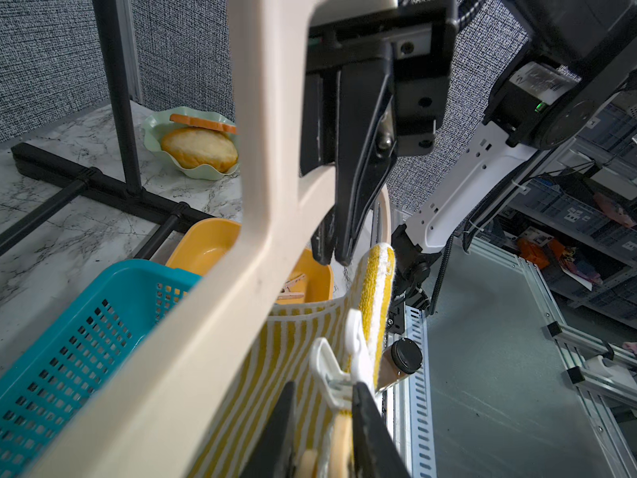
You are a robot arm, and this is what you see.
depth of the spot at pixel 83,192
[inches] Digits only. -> 17.5
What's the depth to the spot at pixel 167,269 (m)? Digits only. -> 0.309
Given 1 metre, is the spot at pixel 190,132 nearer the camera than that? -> yes
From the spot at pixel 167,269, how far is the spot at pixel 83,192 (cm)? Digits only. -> 27.6
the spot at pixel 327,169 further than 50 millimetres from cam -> yes
